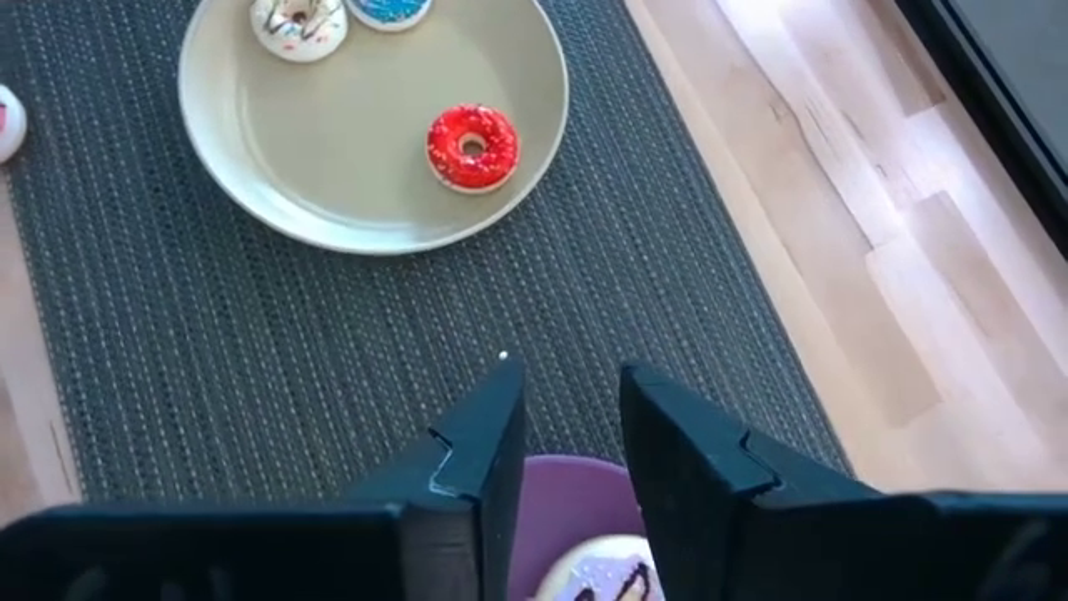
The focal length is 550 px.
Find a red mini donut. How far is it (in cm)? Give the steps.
Position in the image: (473, 169)
Endpoints: (428, 149), (518, 149)
Apparent span = 518 - 428 = 90 px
Actual span ≈ 4.7 cm
Distance from the camera = focal length × actual span / apparent span = 550 × 4.7 / 90 = 28.7 cm
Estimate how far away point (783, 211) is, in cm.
33.4
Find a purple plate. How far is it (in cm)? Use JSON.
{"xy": [576, 494], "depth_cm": 25.7}
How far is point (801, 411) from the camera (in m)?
0.304
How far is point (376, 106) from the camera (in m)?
0.301
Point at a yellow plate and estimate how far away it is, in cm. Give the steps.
Position in the image: (306, 131)
Endpoints: (187, 127), (563, 127)
Apparent span = 563 - 187 = 376 px
Actual span ≈ 18.8 cm
Distance from the camera = focal length × actual span / apparent span = 550 × 18.8 / 376 = 27.5 cm
